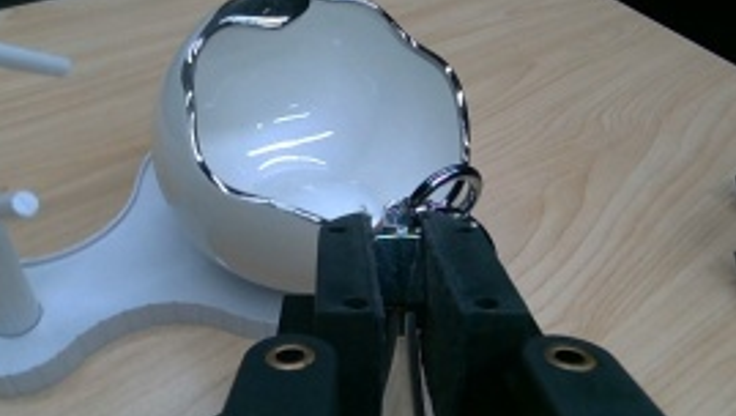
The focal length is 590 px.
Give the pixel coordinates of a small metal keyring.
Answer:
[441,192]

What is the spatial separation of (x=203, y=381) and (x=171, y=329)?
0.113 ft

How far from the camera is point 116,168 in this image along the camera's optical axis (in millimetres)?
370

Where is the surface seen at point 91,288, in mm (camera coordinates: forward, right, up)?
(287, -138, -40)

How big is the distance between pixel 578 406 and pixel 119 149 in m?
0.375

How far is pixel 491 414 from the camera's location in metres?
0.081

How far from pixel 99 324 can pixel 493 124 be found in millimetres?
326

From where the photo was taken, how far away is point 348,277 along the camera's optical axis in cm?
8.9

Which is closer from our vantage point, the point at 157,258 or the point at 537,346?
the point at 537,346

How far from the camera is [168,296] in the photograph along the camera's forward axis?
0.291 m

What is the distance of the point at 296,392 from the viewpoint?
6.5 centimetres

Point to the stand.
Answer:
[67,305]

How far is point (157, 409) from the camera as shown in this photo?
0.263 m

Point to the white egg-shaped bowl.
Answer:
[305,162]

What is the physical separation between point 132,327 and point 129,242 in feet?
0.162

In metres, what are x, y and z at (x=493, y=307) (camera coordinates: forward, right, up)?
(0.081, 0.017, -0.014)

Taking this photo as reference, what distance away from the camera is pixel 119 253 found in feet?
1.006

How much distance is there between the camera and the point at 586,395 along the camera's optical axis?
2.58 inches
